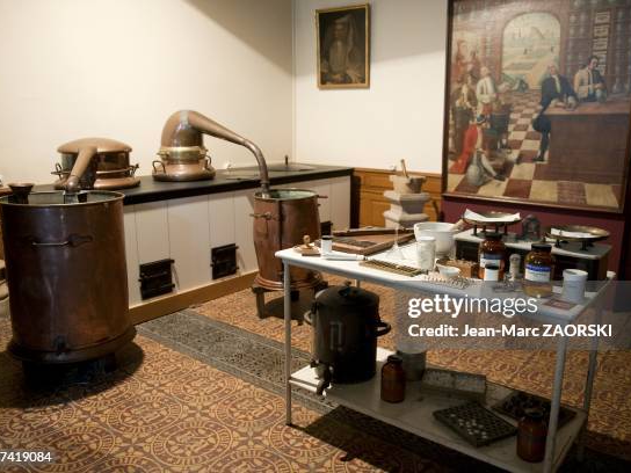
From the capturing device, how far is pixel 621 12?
3568mm

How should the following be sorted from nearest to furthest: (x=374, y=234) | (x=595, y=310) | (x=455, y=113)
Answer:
(x=595, y=310), (x=374, y=234), (x=455, y=113)

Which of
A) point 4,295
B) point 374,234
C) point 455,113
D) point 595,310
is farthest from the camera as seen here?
point 455,113

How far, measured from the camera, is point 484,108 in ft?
14.1

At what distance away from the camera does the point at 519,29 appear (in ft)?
13.2

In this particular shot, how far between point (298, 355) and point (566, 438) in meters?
1.66

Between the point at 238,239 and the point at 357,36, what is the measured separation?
232 cm

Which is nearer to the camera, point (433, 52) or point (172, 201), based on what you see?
point (172, 201)

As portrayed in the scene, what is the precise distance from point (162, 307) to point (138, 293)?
0.24 metres

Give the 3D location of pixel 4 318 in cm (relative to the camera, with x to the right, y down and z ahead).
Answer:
(-216, 57, 384)

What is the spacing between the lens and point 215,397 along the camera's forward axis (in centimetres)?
285

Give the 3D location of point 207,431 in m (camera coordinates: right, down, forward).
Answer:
(-0.50, 0.91, 2.54)

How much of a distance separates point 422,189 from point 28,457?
368 cm

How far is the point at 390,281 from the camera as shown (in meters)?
2.17

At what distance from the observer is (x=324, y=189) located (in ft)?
16.7

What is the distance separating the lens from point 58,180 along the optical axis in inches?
147

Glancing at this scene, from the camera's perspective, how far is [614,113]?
146 inches

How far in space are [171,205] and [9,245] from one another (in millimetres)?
1206

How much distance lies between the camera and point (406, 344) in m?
2.61

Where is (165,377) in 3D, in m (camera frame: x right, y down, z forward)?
(-0.84, 0.79, 3.06)

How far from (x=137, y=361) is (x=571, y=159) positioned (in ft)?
10.7

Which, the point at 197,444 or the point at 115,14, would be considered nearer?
the point at 197,444
